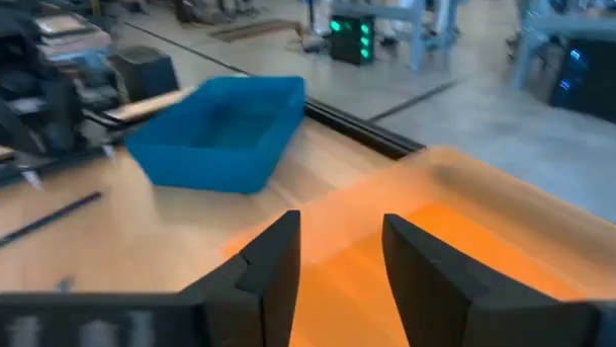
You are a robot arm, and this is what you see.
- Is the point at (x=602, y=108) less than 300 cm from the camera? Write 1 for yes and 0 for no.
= 1
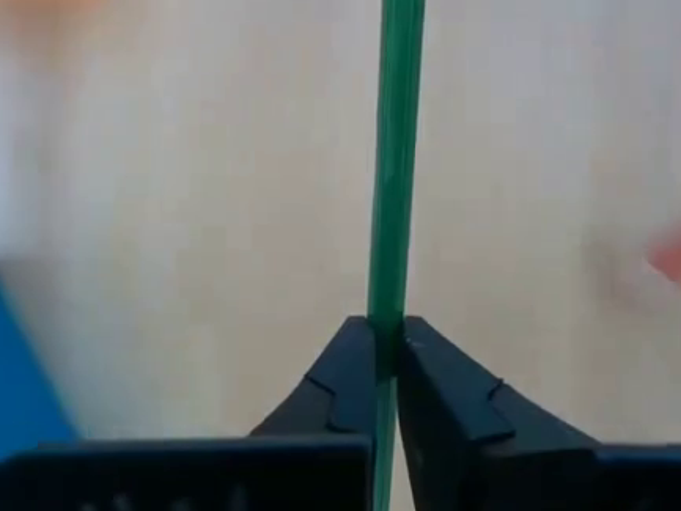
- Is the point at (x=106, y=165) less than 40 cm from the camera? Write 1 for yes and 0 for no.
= 1
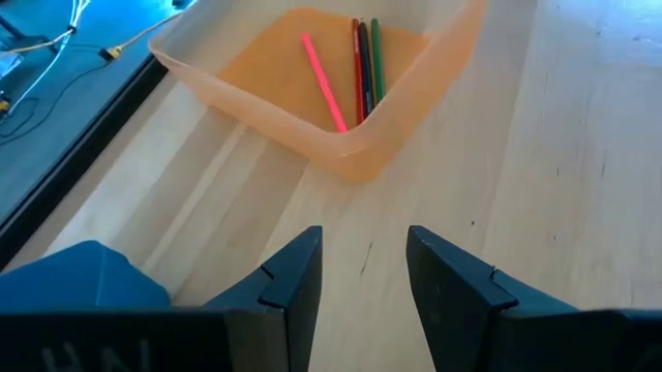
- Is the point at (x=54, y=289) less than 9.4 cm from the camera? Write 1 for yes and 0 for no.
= 0
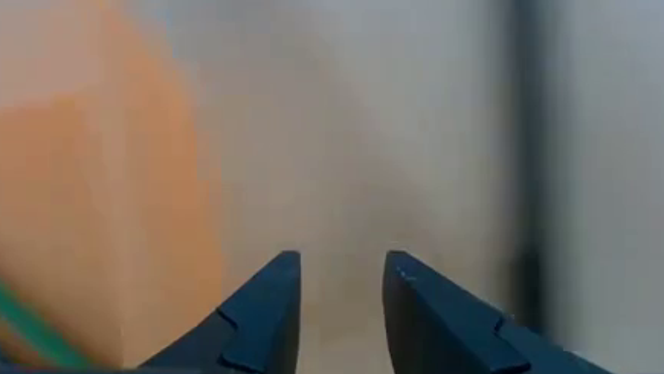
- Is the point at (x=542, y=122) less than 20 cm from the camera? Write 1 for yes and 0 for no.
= 1
